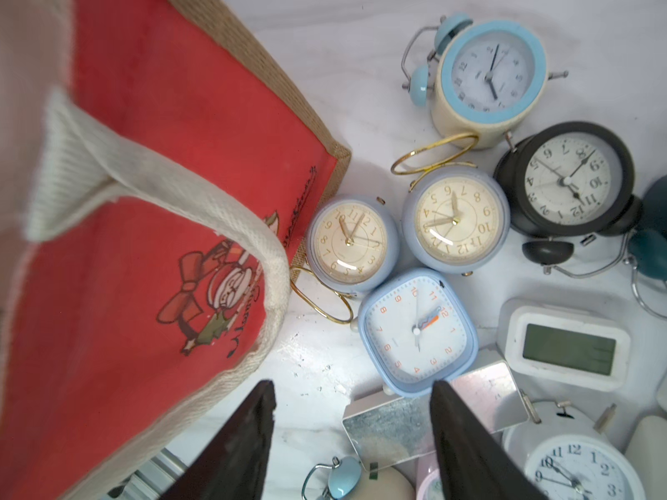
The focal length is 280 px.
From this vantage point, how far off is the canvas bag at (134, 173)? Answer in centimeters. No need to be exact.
9cm
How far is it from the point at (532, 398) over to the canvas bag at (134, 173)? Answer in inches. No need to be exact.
13in
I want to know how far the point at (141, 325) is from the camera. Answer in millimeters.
144mm
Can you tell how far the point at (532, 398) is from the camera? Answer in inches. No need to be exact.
10in
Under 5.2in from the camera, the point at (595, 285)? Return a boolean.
false
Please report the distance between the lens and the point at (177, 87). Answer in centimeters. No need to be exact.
11cm
